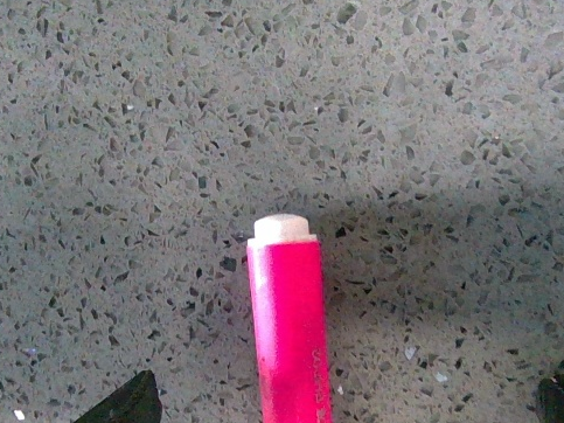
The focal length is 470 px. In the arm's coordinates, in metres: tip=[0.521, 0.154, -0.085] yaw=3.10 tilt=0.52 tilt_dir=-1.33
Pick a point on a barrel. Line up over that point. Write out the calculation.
Barrel: pixel (292, 404)
Where the gripper would land: (339, 386)
Error right in the picture ≈ -0.009 m
Error up in the picture ≈ -0.002 m
Picture right, in the arm's axes = (cos(yaw), sin(yaw)) = (cos(3.10), sin(3.10)) = (-0.999, 0.042)
Picture up, in the arm's axes = (-sin(yaw), cos(yaw)) = (-0.042, -0.999)
Move = error right · picture right + error up · picture up = -0.009 · (-0.999, 0.042) + (-0.002) · (-0.042, -0.999) = (0.009, 0.002) m
Goal = tip + move = (0.521, 0.154) + (0.009, 0.002) = (0.530, 0.156) m
Distance to move = √(0.009² + 0.002²) = 0.009 m
Lined up before the move (within 0.02 m)? 0.009 < 0.02, so yes
